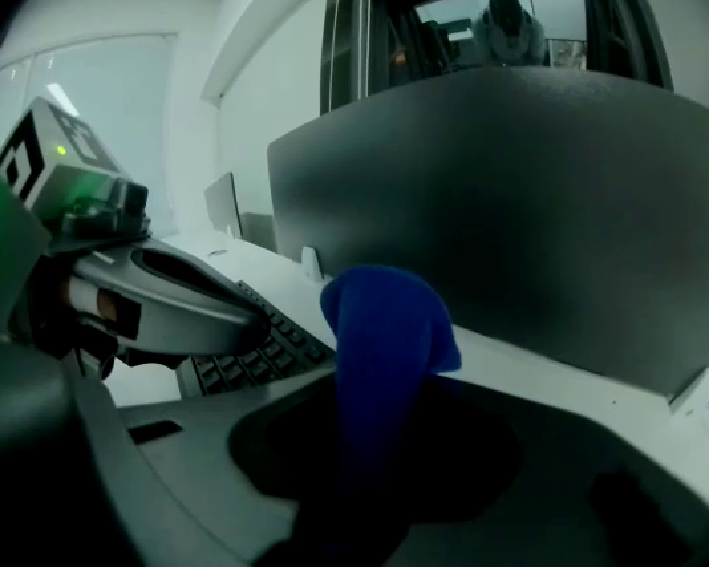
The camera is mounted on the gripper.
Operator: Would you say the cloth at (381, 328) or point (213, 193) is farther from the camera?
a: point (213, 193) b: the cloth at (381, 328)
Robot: a
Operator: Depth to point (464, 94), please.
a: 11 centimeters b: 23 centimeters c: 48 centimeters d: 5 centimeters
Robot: a
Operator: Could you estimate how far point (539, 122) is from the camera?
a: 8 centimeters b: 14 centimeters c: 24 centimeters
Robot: a
